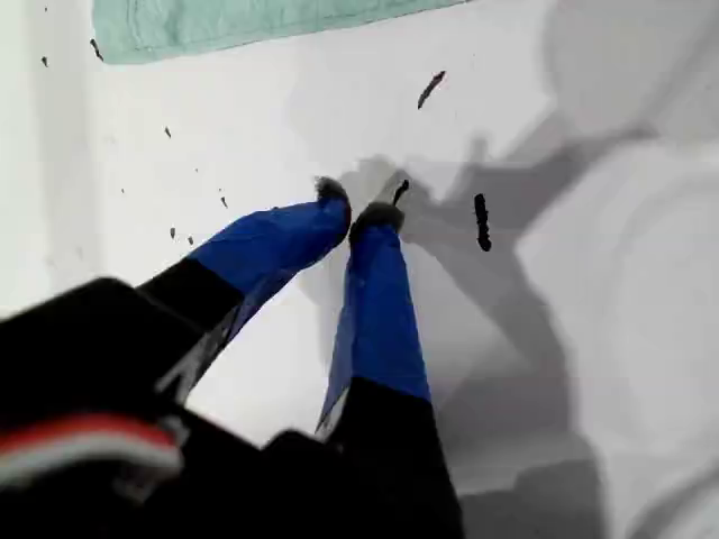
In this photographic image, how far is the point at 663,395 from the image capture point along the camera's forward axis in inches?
6.21

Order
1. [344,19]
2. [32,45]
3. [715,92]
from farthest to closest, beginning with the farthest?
[32,45] → [344,19] → [715,92]

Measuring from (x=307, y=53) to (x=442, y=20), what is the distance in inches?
1.82

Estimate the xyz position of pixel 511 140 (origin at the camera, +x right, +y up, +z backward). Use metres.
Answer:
(0.044, 0.037, -0.157)

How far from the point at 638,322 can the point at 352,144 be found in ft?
0.33

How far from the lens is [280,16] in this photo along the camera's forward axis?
0.582ft

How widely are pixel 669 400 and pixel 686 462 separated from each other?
2.0 centimetres

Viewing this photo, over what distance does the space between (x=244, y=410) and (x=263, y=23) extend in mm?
155

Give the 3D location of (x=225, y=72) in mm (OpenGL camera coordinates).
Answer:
(-46, 70, -197)

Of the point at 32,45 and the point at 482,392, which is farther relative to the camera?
the point at 32,45

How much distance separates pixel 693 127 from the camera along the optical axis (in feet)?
0.45

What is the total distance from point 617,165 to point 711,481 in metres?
0.09

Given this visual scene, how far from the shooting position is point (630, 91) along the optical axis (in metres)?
0.14

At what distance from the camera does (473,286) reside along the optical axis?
0.574 ft

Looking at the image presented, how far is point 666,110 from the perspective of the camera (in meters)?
0.14

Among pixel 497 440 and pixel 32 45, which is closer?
pixel 497 440

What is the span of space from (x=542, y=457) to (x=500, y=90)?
117mm

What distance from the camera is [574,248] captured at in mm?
158

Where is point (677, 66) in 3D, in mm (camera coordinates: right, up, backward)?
(77, 49, -134)

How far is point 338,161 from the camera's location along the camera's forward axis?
0.18 metres

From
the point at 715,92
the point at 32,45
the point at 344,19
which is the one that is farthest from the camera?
the point at 32,45

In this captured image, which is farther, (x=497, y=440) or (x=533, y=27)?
(x=497, y=440)

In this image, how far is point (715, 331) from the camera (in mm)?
147
